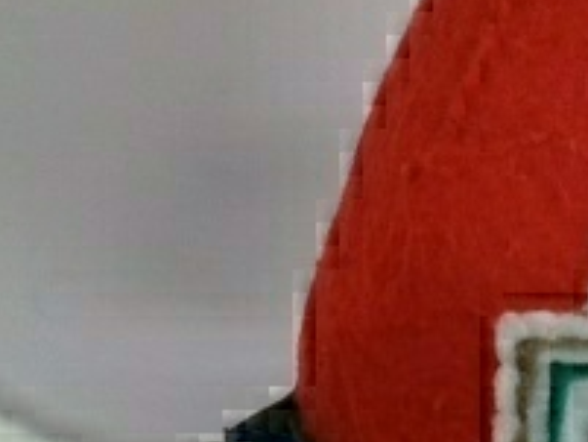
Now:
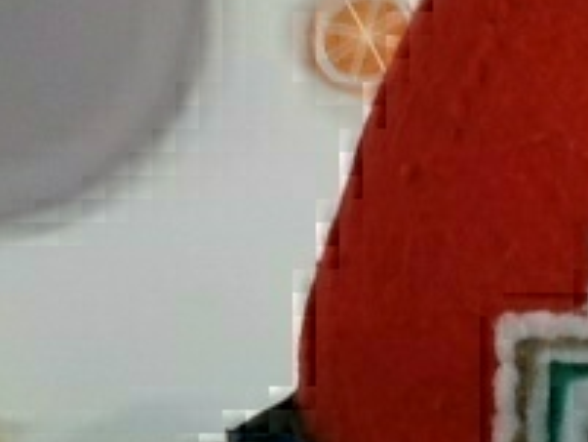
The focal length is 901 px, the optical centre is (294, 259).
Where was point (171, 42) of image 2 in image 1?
out of view
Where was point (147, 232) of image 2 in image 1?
out of view
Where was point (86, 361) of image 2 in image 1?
out of view
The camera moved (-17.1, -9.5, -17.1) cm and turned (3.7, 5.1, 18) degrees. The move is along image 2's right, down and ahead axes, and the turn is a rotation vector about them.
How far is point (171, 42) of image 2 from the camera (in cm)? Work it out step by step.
Match in image 1: out of view, so can't triangulate
Estimated depth ~ 46.8 cm
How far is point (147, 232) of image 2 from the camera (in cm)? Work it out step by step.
Match in image 1: out of view, so can't triangulate
Estimated depth ~ 46.5 cm
